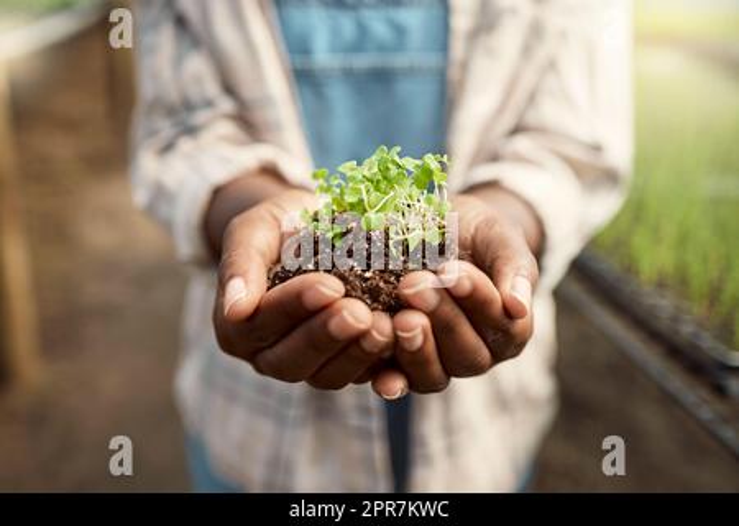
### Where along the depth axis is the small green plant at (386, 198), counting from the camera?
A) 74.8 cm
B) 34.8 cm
A) 74.8 cm

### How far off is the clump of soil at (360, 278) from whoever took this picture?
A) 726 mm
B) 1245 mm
A) 726 mm

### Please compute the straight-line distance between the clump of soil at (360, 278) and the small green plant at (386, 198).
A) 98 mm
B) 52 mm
B) 52 mm

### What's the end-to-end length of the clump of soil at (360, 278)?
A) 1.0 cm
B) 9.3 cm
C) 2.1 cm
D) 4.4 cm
B) 9.3 cm

